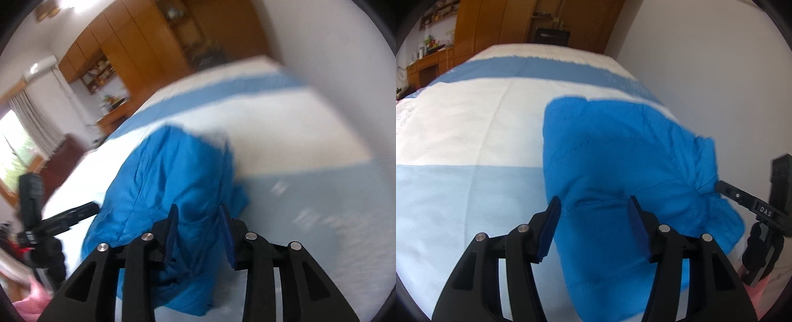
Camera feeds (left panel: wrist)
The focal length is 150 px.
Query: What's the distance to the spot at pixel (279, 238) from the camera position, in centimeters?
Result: 16.2 centimeters
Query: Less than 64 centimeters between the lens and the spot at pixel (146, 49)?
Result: nope
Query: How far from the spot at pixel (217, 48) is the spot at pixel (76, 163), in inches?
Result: 125.3 inches
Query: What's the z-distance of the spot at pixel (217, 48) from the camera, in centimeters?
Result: 198.6 centimeters
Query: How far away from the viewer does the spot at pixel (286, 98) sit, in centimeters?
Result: 38.4 centimeters
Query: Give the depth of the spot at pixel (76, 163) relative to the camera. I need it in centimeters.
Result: 199.1 centimeters
